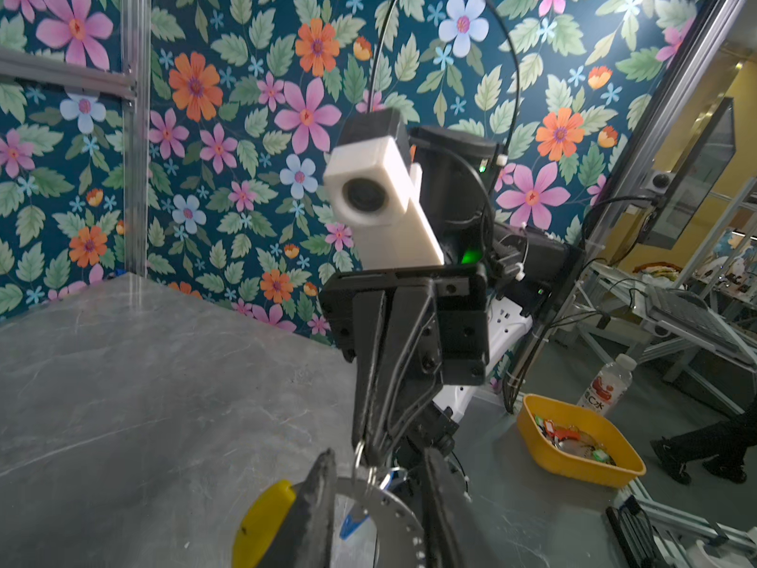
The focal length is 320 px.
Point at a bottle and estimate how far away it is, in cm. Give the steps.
Position in the image: (612, 381)
Edge pixels: (592, 410), (629, 357)
Size in pixels = √((629 - 592)² + (410 - 357)²) = 65 px
Physical size ≈ 15.3 cm
Depth = focal length × physical size / size in pixels = 320 × 15.3 / 65 = 75.3 cm
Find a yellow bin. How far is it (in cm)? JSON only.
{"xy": [571, 466], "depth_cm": 63.6}
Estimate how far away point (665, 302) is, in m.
0.632
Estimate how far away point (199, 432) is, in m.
0.500
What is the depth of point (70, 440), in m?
0.436
